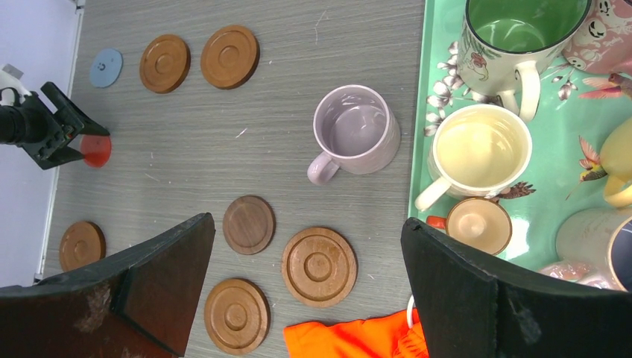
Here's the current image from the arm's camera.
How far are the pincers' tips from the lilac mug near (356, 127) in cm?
32.7 centimetres
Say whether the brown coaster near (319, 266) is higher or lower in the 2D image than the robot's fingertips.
Lower
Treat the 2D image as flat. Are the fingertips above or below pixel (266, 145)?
Below
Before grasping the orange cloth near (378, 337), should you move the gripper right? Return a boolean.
True
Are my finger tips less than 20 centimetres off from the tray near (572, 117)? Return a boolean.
False
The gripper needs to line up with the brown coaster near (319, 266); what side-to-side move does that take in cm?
Right by 1.4 centimetres
